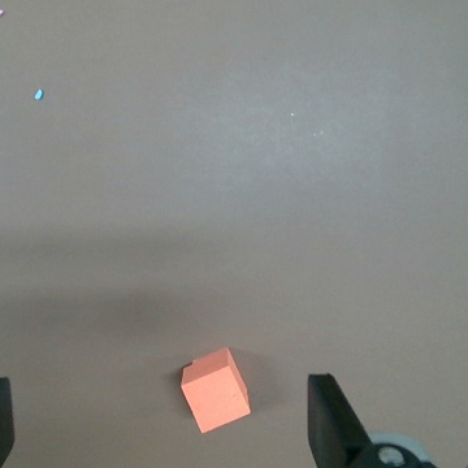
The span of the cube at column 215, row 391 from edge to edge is 6.7 centimeters.
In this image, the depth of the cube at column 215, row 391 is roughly 55.6 centimeters.
